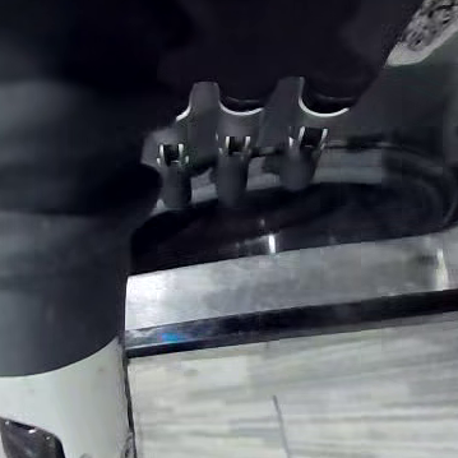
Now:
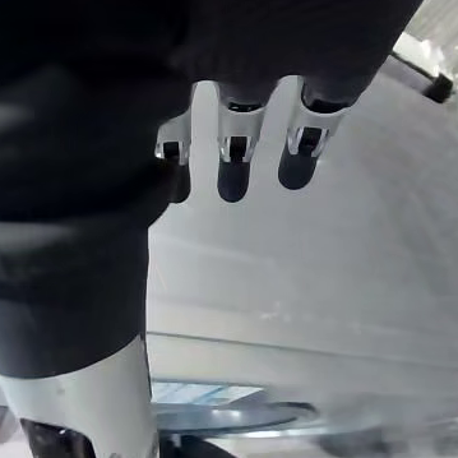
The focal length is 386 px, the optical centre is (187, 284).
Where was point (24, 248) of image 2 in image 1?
on the gripper
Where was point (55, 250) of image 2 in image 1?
on the gripper
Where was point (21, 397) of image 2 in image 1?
on the gripper
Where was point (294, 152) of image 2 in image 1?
on the gripper
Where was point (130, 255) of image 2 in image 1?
on the gripper
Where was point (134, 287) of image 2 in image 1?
on the gripper
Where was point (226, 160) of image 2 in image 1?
on the gripper
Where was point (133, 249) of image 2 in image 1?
on the gripper
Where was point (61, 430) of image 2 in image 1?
on the gripper
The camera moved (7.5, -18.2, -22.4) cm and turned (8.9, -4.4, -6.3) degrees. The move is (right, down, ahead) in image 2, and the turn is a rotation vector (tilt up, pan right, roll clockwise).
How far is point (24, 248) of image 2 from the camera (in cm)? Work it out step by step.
In image 1: it moves with the camera, so can't triangulate
Estimated depth ~ 6.4 cm
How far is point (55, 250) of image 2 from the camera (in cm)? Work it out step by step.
In image 1: it moves with the camera, so can't triangulate
Estimated depth ~ 6.5 cm
